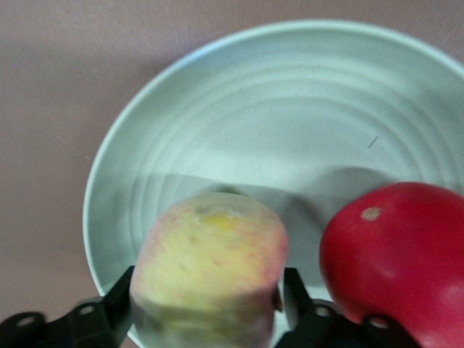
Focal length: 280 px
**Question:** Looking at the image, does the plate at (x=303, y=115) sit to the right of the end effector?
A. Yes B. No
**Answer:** A.

